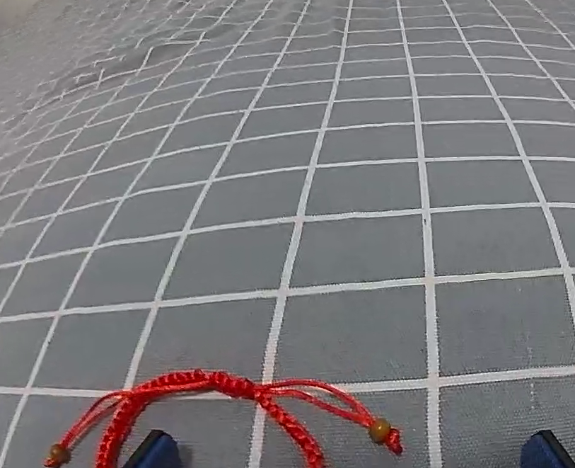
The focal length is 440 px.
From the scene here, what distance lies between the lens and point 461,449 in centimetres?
9.6

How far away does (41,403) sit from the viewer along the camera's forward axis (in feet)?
0.444

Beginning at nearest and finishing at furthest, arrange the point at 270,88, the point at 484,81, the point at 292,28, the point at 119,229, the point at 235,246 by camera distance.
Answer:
the point at 235,246, the point at 119,229, the point at 484,81, the point at 270,88, the point at 292,28

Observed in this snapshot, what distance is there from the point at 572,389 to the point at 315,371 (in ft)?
0.253

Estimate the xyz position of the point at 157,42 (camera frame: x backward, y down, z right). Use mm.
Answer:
(-447, -220, -151)

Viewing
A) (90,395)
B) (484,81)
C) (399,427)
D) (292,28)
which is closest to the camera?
(399,427)

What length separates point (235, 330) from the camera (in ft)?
0.461

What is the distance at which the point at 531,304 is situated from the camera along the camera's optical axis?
0.123 metres

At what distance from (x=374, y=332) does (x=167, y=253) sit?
0.306 ft

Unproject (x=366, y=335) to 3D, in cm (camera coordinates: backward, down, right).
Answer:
(-12.8, 3.1, 2.4)

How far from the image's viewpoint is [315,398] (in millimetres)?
116

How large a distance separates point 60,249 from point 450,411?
7.59 inches

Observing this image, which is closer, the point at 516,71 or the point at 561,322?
the point at 561,322

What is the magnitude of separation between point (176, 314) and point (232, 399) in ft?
0.139

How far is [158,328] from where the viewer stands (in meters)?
0.148

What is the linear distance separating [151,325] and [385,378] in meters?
0.085

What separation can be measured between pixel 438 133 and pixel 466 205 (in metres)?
0.060

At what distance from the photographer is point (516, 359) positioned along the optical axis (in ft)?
0.364

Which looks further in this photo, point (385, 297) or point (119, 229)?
point (119, 229)

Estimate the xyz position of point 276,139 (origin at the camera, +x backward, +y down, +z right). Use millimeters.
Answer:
(-229, -51, -6)

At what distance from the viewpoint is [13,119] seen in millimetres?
423

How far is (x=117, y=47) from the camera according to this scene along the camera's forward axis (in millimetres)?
488

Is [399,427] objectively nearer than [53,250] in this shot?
Yes
